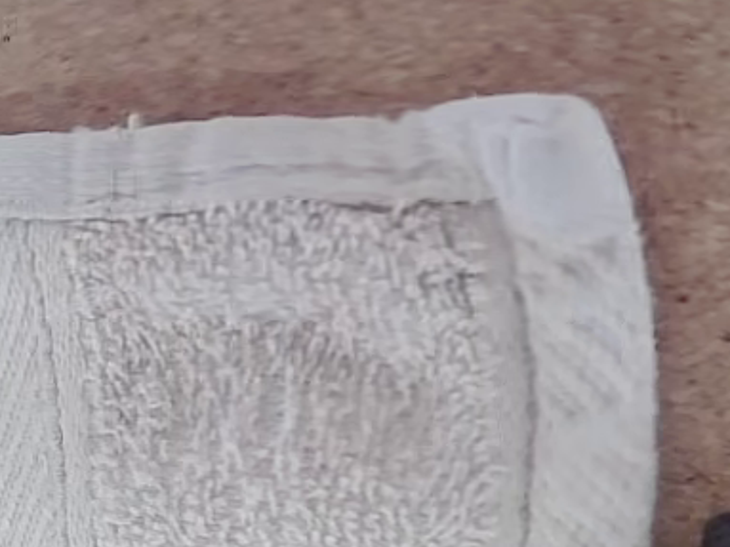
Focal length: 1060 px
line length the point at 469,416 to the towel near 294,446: 21 mm
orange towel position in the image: not found
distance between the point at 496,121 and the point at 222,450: 49 mm
